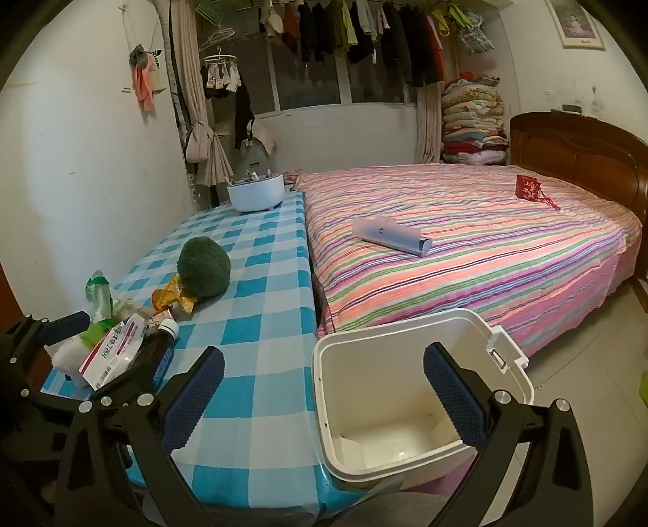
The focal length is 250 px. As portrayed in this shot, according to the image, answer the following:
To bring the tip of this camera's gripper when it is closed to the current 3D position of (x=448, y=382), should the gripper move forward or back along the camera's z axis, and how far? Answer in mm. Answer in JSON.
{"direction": "back", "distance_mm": 51}

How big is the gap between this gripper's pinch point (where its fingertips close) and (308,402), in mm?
125

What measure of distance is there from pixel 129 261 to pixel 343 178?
109.5 centimetres

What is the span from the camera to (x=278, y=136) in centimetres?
237.2

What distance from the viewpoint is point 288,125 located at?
7.671 feet

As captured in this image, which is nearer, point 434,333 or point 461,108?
point 434,333

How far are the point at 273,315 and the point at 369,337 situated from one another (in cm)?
14.0

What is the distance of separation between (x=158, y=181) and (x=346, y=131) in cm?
210.6

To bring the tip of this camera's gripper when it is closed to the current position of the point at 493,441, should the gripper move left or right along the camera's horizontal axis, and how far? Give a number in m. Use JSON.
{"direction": "right", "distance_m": 0.043}

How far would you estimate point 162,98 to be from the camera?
1024mm

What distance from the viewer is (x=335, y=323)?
0.364 metres

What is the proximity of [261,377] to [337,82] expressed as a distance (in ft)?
9.797

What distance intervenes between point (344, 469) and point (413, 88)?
3.340m

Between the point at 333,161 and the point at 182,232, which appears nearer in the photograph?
the point at 182,232

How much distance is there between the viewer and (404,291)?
372 millimetres

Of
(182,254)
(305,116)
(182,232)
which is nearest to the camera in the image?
(182,254)

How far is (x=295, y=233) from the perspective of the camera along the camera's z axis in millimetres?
623

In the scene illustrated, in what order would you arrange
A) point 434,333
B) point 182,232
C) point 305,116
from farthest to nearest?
1. point 305,116
2. point 182,232
3. point 434,333

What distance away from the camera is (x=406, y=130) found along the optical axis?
2.495 metres

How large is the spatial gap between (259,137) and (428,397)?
84.49 inches

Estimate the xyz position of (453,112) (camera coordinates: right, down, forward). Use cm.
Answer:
(141.5, -178.1, 201.1)

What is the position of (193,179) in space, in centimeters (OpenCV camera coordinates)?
(-99.5, -73.3, 161.5)

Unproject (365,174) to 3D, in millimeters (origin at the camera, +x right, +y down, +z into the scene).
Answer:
(228, -547, 1256)

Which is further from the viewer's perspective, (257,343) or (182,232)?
(182,232)

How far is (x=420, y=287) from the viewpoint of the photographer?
373 mm

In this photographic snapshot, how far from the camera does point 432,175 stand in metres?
1.155

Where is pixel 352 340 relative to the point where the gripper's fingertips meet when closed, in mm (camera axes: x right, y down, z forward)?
(33, 40, 157)
